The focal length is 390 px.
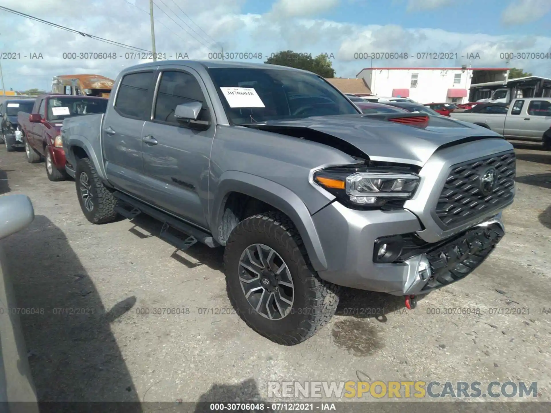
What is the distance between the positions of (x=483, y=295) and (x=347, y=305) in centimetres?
128

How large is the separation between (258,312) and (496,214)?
1943mm

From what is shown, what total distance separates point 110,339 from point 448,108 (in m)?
24.3

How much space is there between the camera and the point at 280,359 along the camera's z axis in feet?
8.86

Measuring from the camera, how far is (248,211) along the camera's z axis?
312 cm

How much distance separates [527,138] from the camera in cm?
1323

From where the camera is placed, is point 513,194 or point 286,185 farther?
point 513,194

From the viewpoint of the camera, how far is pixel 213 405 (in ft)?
7.64

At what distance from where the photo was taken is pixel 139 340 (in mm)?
2902

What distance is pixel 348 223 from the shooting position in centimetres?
217

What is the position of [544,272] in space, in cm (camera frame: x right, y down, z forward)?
(275, 67, 402)

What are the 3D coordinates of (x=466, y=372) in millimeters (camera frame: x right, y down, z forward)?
(1254, 1094, 2590)

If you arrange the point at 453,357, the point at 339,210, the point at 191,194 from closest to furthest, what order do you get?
the point at 339,210 < the point at 453,357 < the point at 191,194

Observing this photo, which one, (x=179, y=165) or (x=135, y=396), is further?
(x=179, y=165)

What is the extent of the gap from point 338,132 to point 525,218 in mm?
4670

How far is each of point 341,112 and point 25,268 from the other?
11.8 feet

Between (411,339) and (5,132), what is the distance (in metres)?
15.0

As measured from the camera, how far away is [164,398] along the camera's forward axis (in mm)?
2371

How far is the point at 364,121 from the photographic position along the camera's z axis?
292 cm

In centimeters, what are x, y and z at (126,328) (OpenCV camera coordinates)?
(-115, 94, 304)

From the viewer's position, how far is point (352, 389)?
2.46m

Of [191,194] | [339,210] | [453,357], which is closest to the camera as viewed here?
[339,210]

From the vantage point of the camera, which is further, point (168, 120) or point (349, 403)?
point (168, 120)
